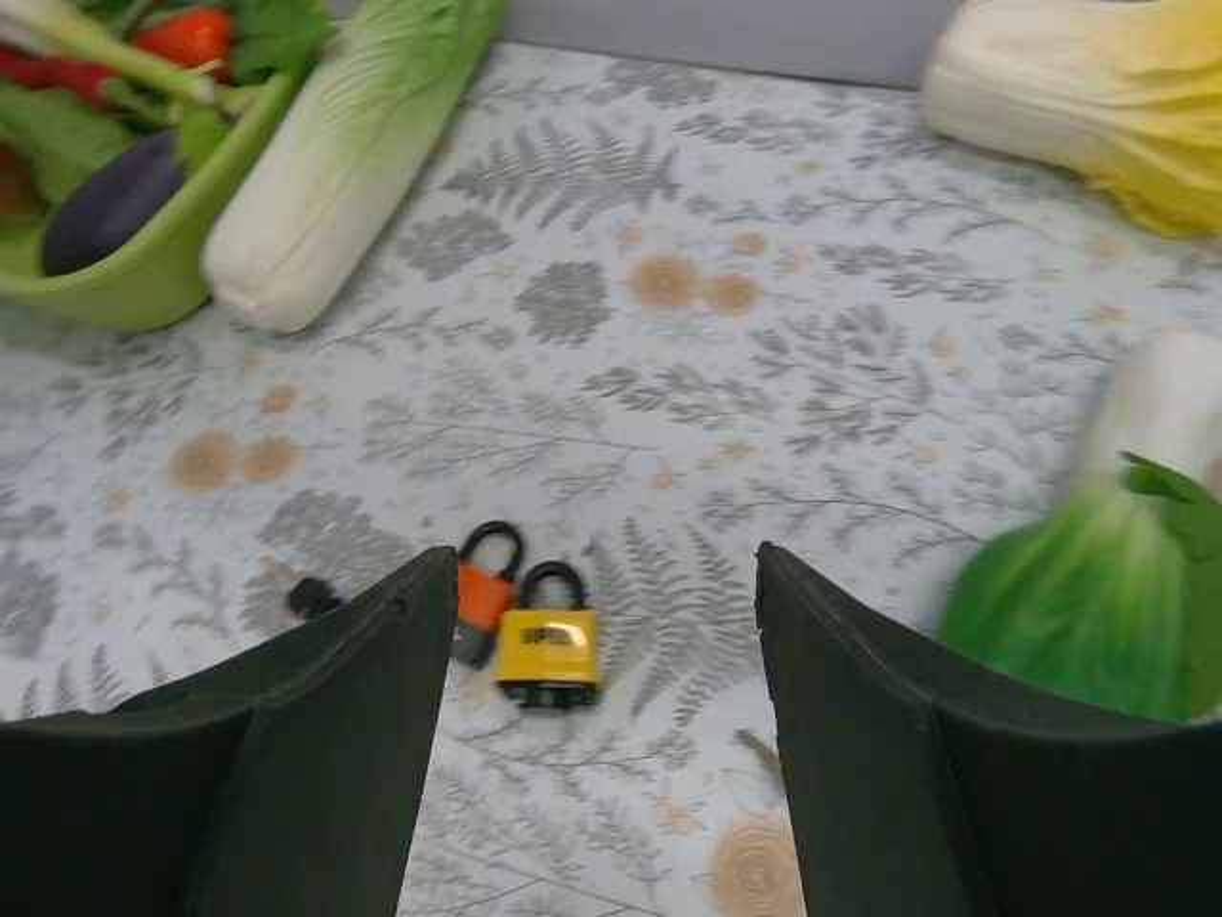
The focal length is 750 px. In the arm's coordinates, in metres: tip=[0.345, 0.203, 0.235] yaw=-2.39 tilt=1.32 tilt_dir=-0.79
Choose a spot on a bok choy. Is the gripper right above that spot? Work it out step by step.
Bok choy: at (1083, 602)
Where the gripper would land: (664, 715)
Gap right in the picture ≈ 0.168 m
Gap up in the picture ≈ 0.032 m
Picture right, in the arm's axes = (cos(yaw), sin(yaw)) = (cos(-2.39), sin(-2.39)) = (-0.731, -0.683)
Picture up, in the arm's axes = (-sin(yaw), cos(yaw)) = (0.683, -0.731)
Move = gap right * picture right + gap up * picture up = 0.168 * (-0.731, -0.683) + 0.032 * (0.683, -0.731) = (-0.101, -0.138) m
Goal = tip + move = (0.345, 0.203) + (-0.101, -0.138) = (0.244, 0.065) m
Length of the move = sqrt((-0.101)^2 + (-0.138)^2) = 0.171 m
Lined up (within 0.02 m)? 0.171 >= 0.02, so no
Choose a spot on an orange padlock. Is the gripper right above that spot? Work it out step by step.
Orange padlock: at (485, 593)
Where the gripper would land: (664, 715)
Gap right in the picture ≈ -0.082 m
Gap up in the picture ≈ 0.055 m
Picture right, in the arm's axes = (cos(yaw), sin(yaw)) = (cos(-2.39), sin(-2.39)) = (-0.731, -0.683)
Picture up, in the arm's axes = (-sin(yaw), cos(yaw)) = (0.683, -0.731)
Move = gap right * picture right + gap up * picture up = -0.082 * (-0.731, -0.683) + 0.055 * (0.683, -0.731) = (0.098, 0.016) m
Goal = tip + move = (0.345, 0.203) + (0.098, 0.016) = (0.443, 0.219) m
Length of the move = sqrt(0.098^2 + 0.016^2) = 0.099 m
Lined up (within 0.02 m)? 0.099 >= 0.02, so no
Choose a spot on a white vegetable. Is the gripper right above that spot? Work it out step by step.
White vegetable: at (367, 119)
Where the gripper would land: (664, 715)
Gap right in the picture ≈ -0.160 m
Gap up in the picture ≈ 0.325 m
Picture right, in the arm's axes = (cos(yaw), sin(yaw)) = (cos(-2.39), sin(-2.39)) = (-0.731, -0.683)
Picture up, in the arm's axes = (-sin(yaw), cos(yaw)) = (0.683, -0.731)
Move = gap right * picture right + gap up * picture up = -0.160 * (-0.731, -0.683) + 0.325 * (0.683, -0.731) = (0.339, -0.128) m
Goal = tip + move = (0.345, 0.203) + (0.339, -0.128) = (0.684, 0.075) m
Length of the move = sqrt(0.339^2 + (-0.128)^2) = 0.362 m
Lined up (within 0.02 m)? 0.362 >= 0.02, so no
